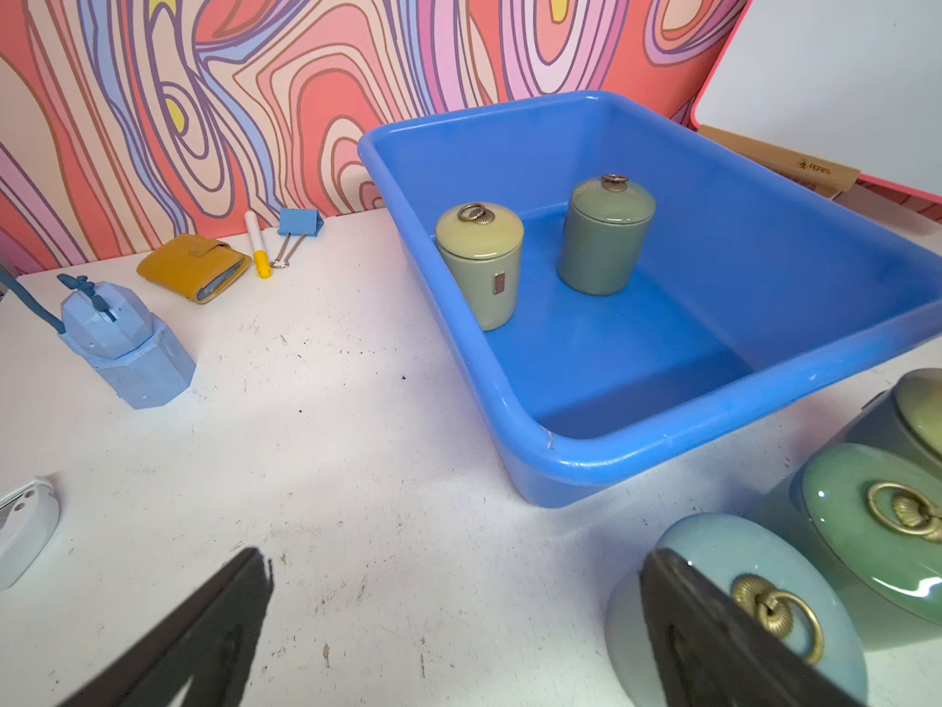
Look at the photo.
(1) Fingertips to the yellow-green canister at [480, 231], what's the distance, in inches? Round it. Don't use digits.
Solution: Eleven inches.
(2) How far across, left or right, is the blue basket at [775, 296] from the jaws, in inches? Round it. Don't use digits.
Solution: Right by eleven inches.
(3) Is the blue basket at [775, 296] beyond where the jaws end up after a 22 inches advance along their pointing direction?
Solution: Nope.
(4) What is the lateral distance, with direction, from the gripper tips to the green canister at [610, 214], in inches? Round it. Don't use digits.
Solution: Right by six inches.
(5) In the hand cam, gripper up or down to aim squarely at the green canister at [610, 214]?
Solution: Up.
